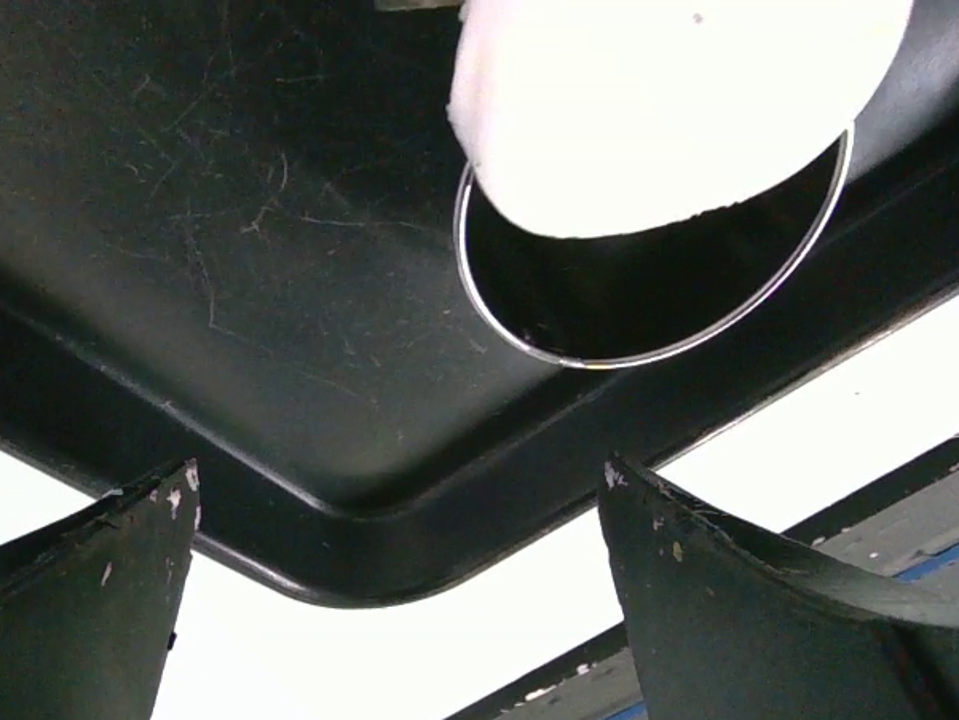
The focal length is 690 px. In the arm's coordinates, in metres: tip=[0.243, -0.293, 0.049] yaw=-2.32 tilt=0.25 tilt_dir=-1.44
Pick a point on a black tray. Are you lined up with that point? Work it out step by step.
Black tray: pixel (86, 208)
Spot straight below the gripper: (373, 366)
Gap right in the image ≈ -0.058 m
Gap up in the image ≈ 0.049 m
Image right, in the arm's axes = (cos(yaw), sin(yaw)) = (cos(-2.32), sin(-2.32)) = (-0.681, -0.732)
Image up, in the arm's axes = (-sin(yaw), cos(yaw)) = (0.732, -0.681)
Move = gap right × image right + gap up × image up = -0.058 × (-0.681, -0.732) + 0.049 × (0.732, -0.681) = (0.075, 0.009) m
Goal = tip + move = (0.243, -0.293) + (0.075, 0.009) = (0.318, -0.284) m
Length of the move = √(0.075² + 0.009²) = 0.076 m
Lined up (within 0.02 m)? 0.076 ≥ 0.02, so no
